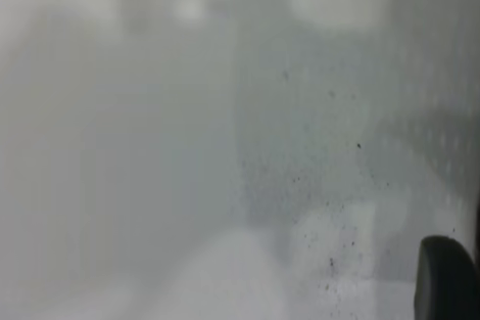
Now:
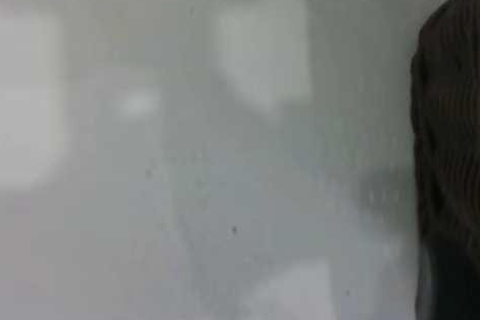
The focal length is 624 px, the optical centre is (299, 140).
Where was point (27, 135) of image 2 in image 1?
[173, 15]
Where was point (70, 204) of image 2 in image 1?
[202, 94]
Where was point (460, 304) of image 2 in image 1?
on the gripper
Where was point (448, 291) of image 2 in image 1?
on the gripper
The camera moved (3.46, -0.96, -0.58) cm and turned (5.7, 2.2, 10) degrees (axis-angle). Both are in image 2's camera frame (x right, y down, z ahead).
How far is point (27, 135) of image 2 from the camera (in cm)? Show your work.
Same point in image 1: (173, 15)
Lens distortion: small
With the camera's turn undone = (173, 15) rotated by (-5.7, -2.2, -10) degrees = (135, 103)
Disparity in x = 135 - 27 = 108 px
Pixels from centre = 135 - 299 = -164 px
Depth = (focal length × move right - pixels from centre × move ahead) / disparity = (624 × 3.46 - (-164) × (-0.58)) / 108 = (2159.04 - 95.12) / 108 = 2063.92 / 108 = 19.1 cm
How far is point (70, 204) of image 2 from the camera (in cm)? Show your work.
Same point in image 1: (202, 94)
Lens distortion: small
With the camera's turn undone = (202, 94) rotated by (-5.7, -2.2, -10) degrees = (176, 175)
Disparity in x = 176 - 70 = 106 px
Pixels from centre = 176 - 299 = -123 px
Depth = (focal length × move right - pixels from centre × move ahead) / disparity = (624 × 3.46 - (-123) × (-0.58)) / 106 = (2159.04 - 71.34) / 106 = 2087.7 / 106 = 19.7 cm
